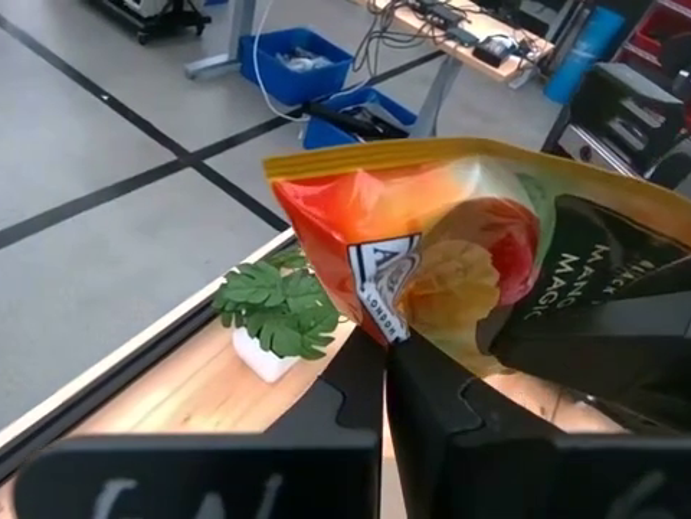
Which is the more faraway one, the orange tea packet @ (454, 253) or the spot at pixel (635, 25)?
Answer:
the spot at pixel (635, 25)
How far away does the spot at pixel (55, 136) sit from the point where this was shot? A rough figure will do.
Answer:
about 192 cm
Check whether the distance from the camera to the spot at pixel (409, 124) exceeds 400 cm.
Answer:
no
